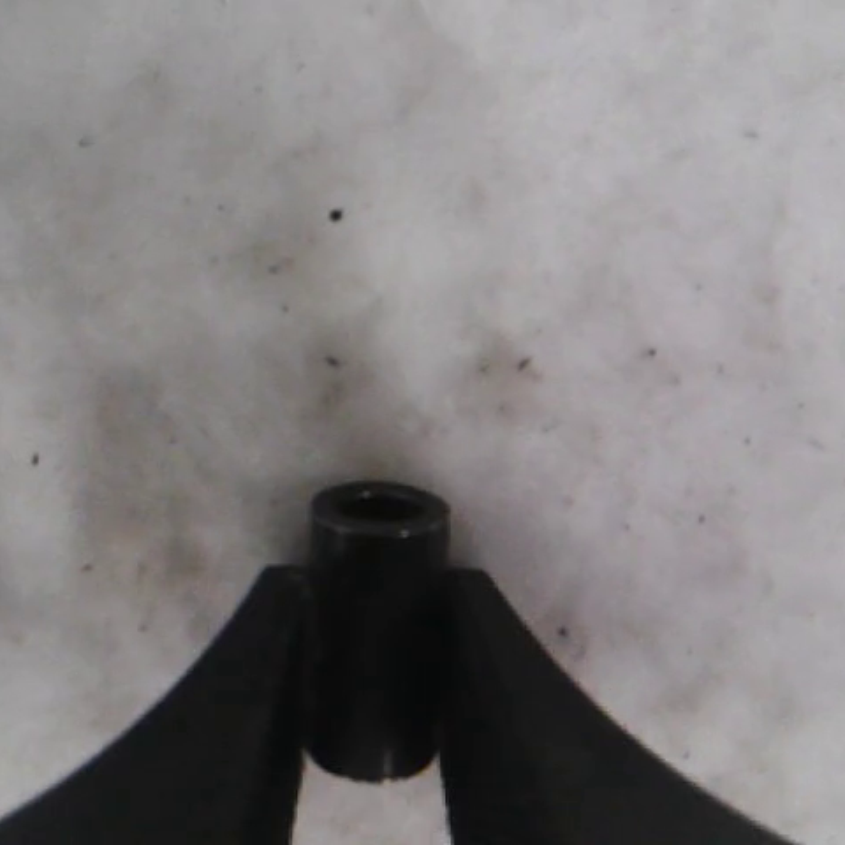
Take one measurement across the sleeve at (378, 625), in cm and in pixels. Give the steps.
Real size ≈ 3.7 cm
Opposite edges: (378, 481), (378, 780)
Size in the image = 780 - 481 = 299 px
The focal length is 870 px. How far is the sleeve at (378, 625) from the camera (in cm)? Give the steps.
Depth = focal length * real size / size in the image = 870 * 3.7 / 299 = 10.8 cm
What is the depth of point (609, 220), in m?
0.116
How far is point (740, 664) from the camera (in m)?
0.124
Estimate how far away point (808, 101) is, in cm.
11.2
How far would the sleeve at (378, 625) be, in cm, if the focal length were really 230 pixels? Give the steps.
Depth = focal length * real size / size in the image = 230 * 3.7 / 299 = 2.8 cm
